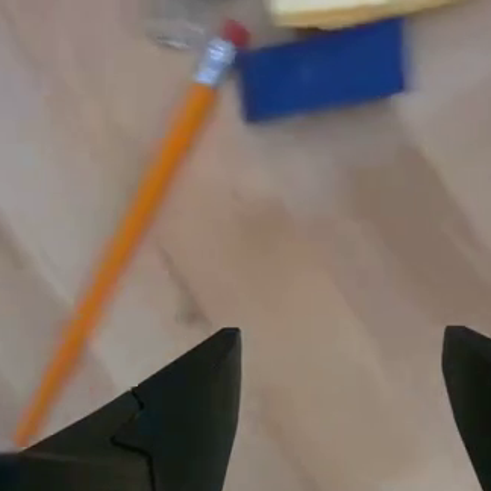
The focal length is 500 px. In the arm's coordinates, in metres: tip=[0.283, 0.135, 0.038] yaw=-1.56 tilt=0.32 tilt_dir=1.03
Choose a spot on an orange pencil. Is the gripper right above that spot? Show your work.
Orange pencil: pixel (228, 43)
Where the gripper would land: (380, 300)
Error right in the image ≈ -0.048 m
Error up in the image ≈ 0.077 m
Image right, in the arm's axes = (cos(yaw), sin(yaw)) = (cos(-1.56), sin(-1.56)) = (0.011, -1.000)
Image up, in the arm's axes = (-sin(yaw), cos(yaw)) = (1.000, 0.011)
Move = error right · image right + error up · image up = -0.048 · (0.011, -1.000) + 0.077 · (1.000, 0.011) = (0.076, 0.049) m
New position = tip + move = (0.283, 0.135) + (0.076, 0.049) = (0.359, 0.184) m
Length of the move = √(0.076² + 0.049²) = 0.090 m
Lined up (within 0.02 m)? 0.090 ≥ 0.02, so no
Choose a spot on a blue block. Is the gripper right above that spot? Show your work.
Blue block: pixel (335, 68)
Where the gripper would land: (380, 300)
Error right in the image ≈ -0.014 m
Error up in the image ≈ 0.067 m
Image right, in the arm's axes = (cos(yaw), sin(yaw)) = (cos(-1.56), sin(-1.56)) = (0.011, -1.000)
Image up, in the arm's axes = (-sin(yaw), cos(yaw)) = (1.000, 0.011)
Move = error right · image right + error up · image up = -0.014 · (0.011, -1.000) + 0.067 · (1.000, 0.011) = (0.067, 0.015) m
New position = tip + move = (0.283, 0.135) + (0.067, 0.015) = (0.350, 0.150) m
Length of the move = √(0.067² + 0.015²) = 0.069 m
Lined up (within 0.02 m)? 0.069 ≥ 0.02, so no
